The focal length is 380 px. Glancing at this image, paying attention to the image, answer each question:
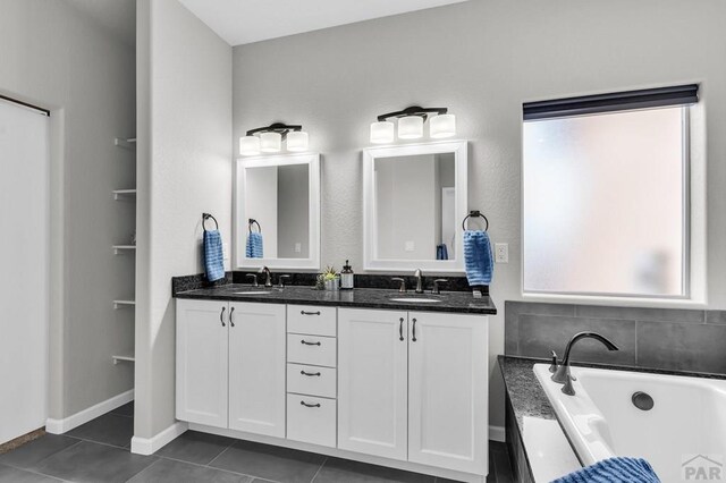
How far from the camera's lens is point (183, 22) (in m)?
2.51

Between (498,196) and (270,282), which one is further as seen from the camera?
(270,282)

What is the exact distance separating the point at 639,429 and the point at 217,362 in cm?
231

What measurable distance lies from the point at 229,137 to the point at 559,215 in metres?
2.51

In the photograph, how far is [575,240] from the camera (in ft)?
7.95

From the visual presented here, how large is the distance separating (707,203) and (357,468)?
2.45 metres

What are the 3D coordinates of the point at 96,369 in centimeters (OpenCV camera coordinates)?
(-191, 92, 270)

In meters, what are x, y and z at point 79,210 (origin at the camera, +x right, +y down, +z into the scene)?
(-1.95, -0.21, 2.58)

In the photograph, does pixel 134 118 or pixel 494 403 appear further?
pixel 134 118

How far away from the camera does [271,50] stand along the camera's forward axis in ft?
9.68

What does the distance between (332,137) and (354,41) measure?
0.71m

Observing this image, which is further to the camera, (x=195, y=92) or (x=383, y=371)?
(x=195, y=92)

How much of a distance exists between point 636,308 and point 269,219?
2.50m

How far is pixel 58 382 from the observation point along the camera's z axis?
2453mm

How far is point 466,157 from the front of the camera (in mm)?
2447

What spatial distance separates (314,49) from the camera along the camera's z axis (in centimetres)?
284

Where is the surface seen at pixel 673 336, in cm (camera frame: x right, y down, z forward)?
(173, 53, 210)

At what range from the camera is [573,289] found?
7.95 ft

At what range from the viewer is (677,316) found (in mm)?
2094

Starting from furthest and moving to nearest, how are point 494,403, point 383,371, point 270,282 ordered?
point 270,282
point 494,403
point 383,371

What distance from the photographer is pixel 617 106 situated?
2.28m

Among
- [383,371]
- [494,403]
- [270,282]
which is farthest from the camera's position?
[270,282]

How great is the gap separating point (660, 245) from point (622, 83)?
100 centimetres
